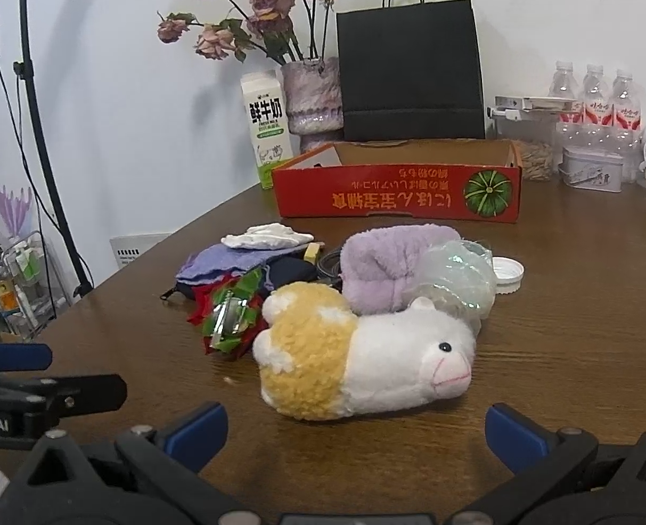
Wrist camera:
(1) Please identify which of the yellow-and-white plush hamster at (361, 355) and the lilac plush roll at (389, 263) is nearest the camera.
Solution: The yellow-and-white plush hamster, by the look of it.
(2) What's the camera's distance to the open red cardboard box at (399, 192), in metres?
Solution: Looks like 0.480 metres.
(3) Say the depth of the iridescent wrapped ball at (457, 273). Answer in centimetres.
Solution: 23.8 centimetres, roughly.
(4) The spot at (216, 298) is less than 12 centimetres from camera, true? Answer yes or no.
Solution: No.
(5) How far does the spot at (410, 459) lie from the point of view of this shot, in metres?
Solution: 0.178 metres from the camera.
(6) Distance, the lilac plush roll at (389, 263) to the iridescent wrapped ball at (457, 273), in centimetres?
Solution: It's about 5.5 centimetres.
